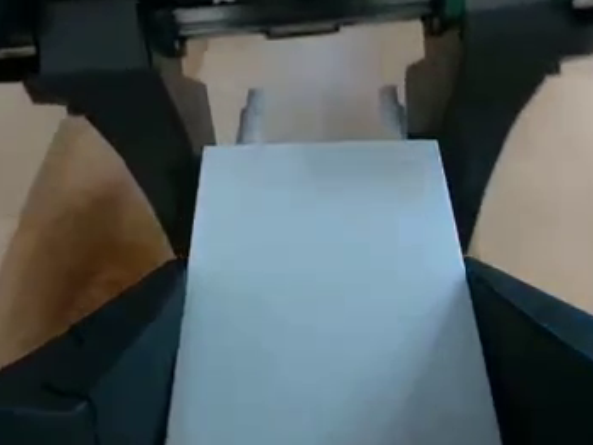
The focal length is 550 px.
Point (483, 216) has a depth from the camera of 174 mm.
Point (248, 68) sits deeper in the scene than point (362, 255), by 127 mm.
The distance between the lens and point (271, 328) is 91 mm.
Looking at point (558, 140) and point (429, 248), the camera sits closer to point (429, 248).
